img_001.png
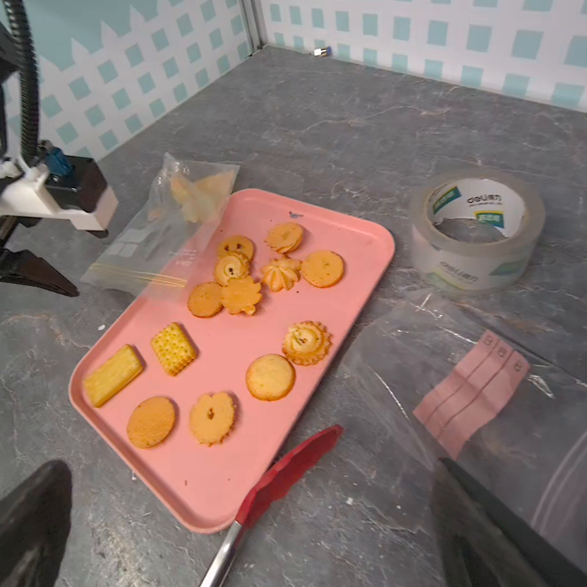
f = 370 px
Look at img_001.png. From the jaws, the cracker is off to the left as seen in the photo.
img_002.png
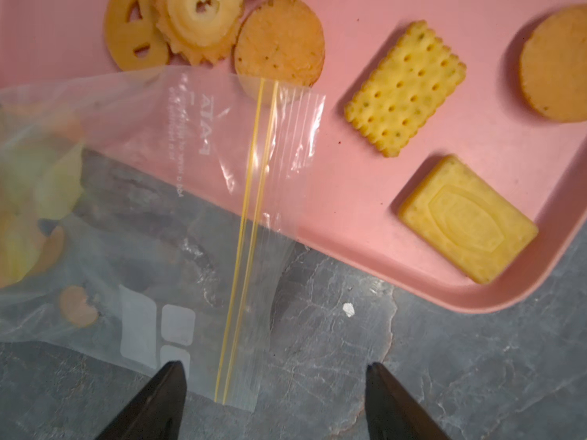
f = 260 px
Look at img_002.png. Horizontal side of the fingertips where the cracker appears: right
